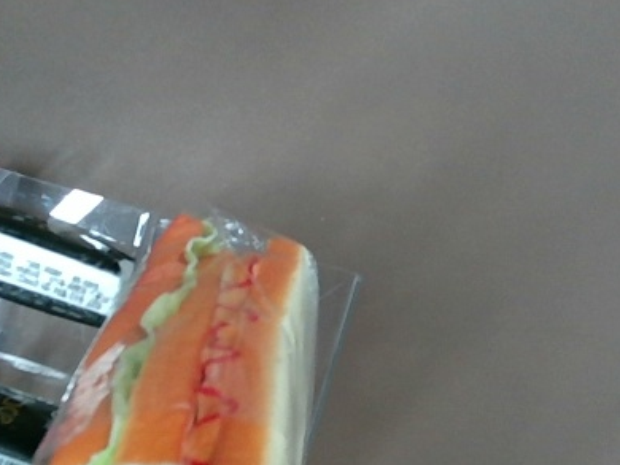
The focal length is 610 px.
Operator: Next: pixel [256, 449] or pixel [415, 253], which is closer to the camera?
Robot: pixel [256, 449]
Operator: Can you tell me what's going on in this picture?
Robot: A hot-dog-style sandwich in clear wrapping, with a frilly green strip and red squiggles, sits beside clear plastic and dark items with a white label on a plain brownish-grey surface.
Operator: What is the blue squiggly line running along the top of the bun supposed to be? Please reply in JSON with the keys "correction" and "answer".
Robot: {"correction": "The squiggly line is red, not blue.", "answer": "It looks like a drizzle of ketchup."}
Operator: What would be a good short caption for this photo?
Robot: A plastic-wrapped hot dog bun rests near the lower left of a plain brownish-grey surface.
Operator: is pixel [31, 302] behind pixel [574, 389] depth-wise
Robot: no
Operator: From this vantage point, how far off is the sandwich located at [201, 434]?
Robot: 112 mm
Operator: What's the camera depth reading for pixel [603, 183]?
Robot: 406 mm
